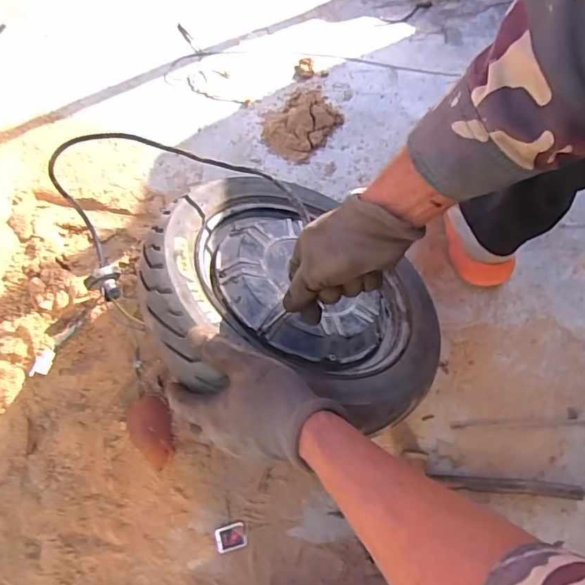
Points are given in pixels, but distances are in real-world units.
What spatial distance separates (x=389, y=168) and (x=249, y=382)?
0.20 metres

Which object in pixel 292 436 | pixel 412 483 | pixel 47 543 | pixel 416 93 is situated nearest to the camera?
pixel 412 483

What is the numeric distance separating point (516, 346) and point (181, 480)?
19.18 inches

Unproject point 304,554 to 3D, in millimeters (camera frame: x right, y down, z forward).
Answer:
(14, 318, 593)

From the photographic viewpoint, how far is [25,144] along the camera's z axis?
0.83 metres

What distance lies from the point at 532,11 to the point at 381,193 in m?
0.14

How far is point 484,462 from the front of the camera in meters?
0.63

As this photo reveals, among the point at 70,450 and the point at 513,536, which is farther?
the point at 70,450

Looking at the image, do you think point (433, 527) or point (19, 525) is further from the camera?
point (19, 525)

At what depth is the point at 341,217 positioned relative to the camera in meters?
0.40

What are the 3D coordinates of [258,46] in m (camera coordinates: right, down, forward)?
(-0.064, -0.467, 0.941)

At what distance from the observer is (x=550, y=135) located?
0.31 metres

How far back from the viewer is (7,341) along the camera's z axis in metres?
0.66

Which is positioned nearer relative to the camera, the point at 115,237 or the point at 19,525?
the point at 19,525

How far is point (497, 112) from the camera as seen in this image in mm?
314

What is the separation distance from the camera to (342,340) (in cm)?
52.1

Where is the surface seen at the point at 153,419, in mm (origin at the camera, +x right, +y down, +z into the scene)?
(-180, 166, 637)

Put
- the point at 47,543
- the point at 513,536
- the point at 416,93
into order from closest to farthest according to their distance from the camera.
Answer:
the point at 513,536
the point at 47,543
the point at 416,93

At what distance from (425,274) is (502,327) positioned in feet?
0.43

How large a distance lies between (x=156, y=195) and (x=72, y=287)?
20.5cm

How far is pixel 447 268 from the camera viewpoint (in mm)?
738

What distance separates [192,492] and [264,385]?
0.999 feet

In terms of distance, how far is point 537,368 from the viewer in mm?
674
